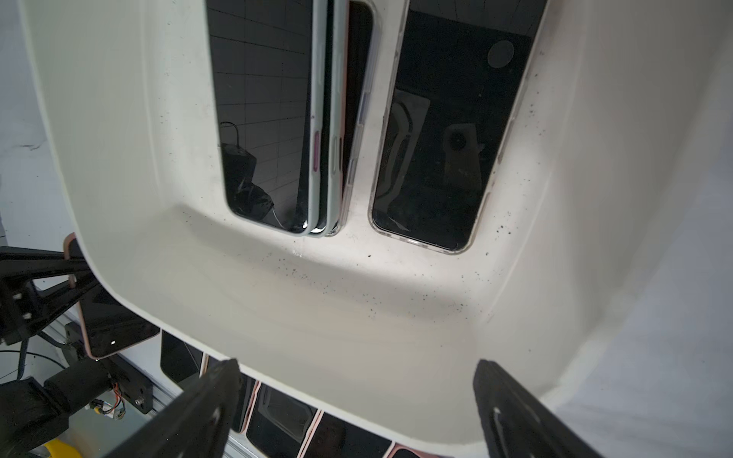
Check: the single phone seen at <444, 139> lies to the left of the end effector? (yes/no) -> no
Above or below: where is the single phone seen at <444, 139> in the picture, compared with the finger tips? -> above
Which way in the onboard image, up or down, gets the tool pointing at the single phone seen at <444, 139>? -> up
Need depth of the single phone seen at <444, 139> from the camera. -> 0.169 m
